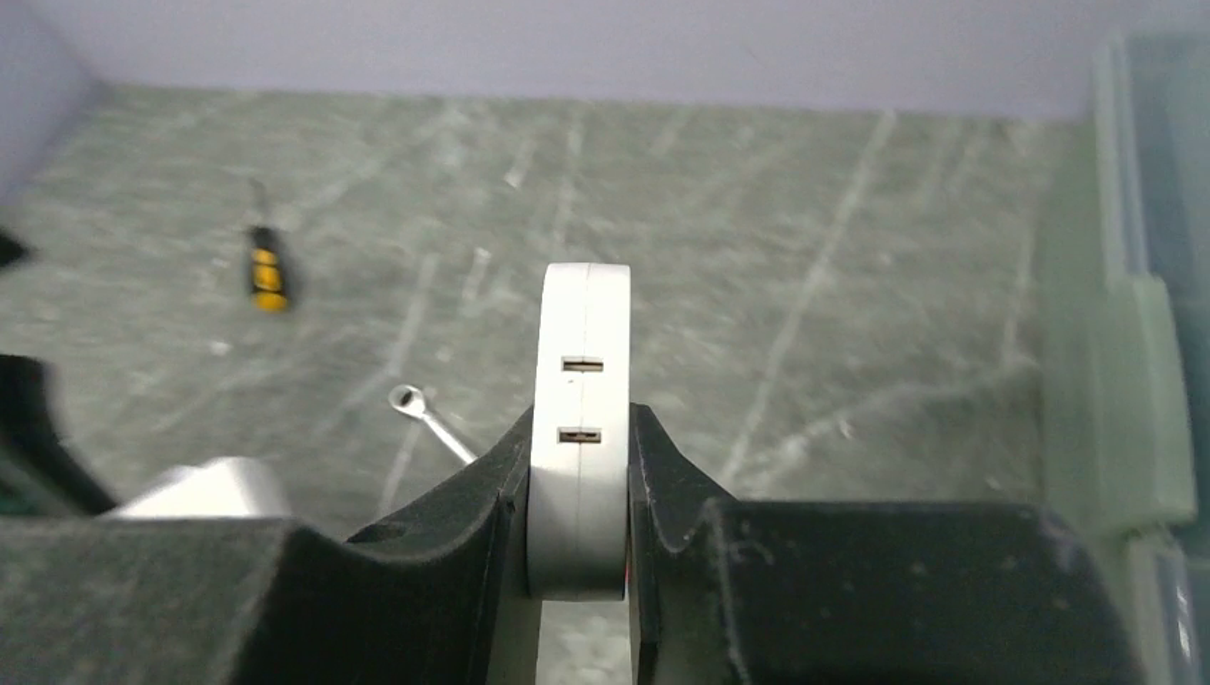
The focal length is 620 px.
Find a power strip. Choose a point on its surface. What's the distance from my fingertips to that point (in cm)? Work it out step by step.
Where the fingertips would meet: at (592, 417), depth ≈ 14.9 cm
Power strip: at (581, 378), depth ≈ 10.7 cm
Forward = object depth − fingertip depth = 10.7 − 14.9 = -4.2 cm
Right of the fingertips ≈ 0.0 cm
Down from the fingertips ≈ -1.2 cm
Total distance = √(forward² + right² + down²) = √((-4.2)² + 0.0² + (-1.2)²) = 4.4 cm
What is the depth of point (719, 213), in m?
0.427
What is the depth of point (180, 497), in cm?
24.5
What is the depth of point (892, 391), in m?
0.350
